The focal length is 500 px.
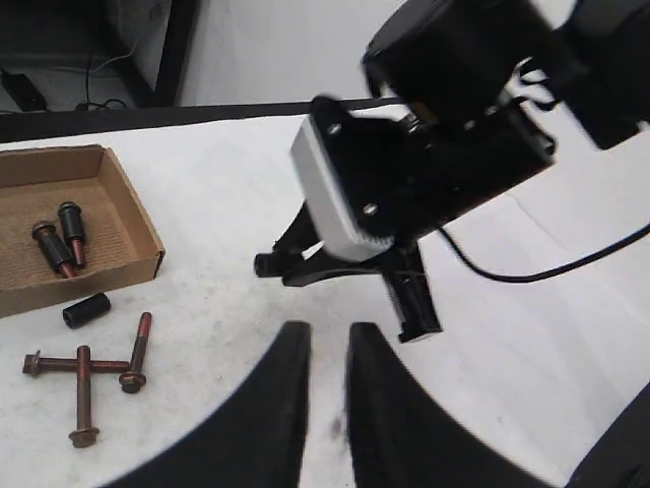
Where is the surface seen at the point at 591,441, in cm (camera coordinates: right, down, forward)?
(28.1, 23.2, 53.6)

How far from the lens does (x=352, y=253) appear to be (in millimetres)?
244

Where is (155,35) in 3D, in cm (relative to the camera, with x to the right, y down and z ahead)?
(-57.6, -63.4, 171.2)

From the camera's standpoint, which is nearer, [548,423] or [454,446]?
[454,446]

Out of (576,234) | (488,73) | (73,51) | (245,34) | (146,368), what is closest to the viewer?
(488,73)

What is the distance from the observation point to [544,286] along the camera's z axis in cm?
70.6

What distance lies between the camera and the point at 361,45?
1029 millimetres

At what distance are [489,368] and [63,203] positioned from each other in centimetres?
47.0

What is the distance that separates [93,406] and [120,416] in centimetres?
2.1

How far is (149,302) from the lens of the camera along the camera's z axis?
1.508 feet

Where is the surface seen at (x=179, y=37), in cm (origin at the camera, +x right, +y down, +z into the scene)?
(-46.5, -58.6, 159.9)

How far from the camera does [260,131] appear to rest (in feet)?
2.346

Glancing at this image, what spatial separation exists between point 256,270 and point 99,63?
1960 mm

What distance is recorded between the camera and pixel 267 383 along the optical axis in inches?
3.40

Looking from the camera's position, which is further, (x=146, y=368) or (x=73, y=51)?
(x=73, y=51)

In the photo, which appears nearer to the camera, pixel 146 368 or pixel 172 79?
pixel 146 368

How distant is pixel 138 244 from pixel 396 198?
313mm

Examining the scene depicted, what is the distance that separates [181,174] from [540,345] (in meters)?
0.480

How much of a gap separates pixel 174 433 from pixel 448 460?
0.374 meters

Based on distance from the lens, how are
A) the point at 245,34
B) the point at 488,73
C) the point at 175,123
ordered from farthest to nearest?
the point at 245,34
the point at 175,123
the point at 488,73

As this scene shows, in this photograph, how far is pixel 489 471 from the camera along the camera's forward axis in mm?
61

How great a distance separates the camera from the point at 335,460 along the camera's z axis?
421 millimetres

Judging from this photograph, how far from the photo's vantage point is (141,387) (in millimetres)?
402
